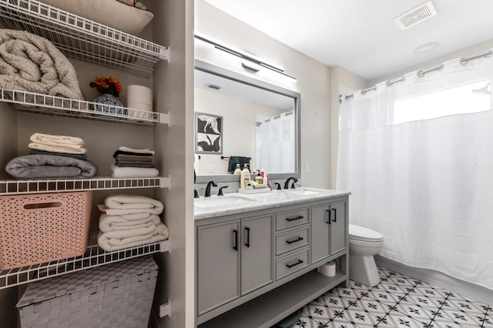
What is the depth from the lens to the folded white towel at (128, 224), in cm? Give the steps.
Edge pixels: (98, 222), (160, 222)
Physical size across the line of sight ≈ 28.6 cm
Size in pixels = 160 - 98 = 62 px
Focal length ≈ 220 px
Distance = focal length × physical size / size in pixels = 220 × 28.6 / 62 = 101.5 cm
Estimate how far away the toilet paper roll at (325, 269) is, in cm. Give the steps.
Edge pixels: (317, 269), (336, 269)
Physical size across the line of sight ≈ 16.1 cm
Size in pixels = 336 - 317 = 19 px
Distance = focal length × physical size / size in pixels = 220 × 16.1 / 19 = 186.4 cm
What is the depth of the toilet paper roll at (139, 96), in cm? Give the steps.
Edge pixels: (139, 85), (139, 110)
Physical size across the line of sight ≈ 12.8 cm
Size in pixels = 110 - 85 = 25 px
Distance = focal length × physical size / size in pixels = 220 × 12.8 / 25 = 112.6 cm
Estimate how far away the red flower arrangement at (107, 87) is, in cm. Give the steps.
Edge pixels: (89, 82), (122, 88)
Physical size across the line of sight ≈ 16.9 cm
Size in pixels = √((122 - 89)² + (88 - 82)²) = 34 px
Distance = focal length × physical size / size in pixels = 220 × 16.9 / 34 = 109.4 cm
